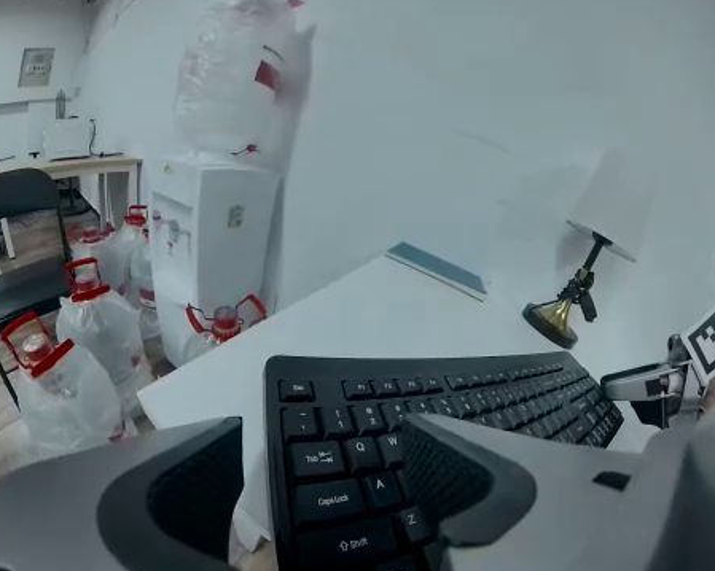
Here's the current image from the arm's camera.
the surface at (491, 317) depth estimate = 389 mm
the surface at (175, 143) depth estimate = 881 mm
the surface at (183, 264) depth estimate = 565 mm
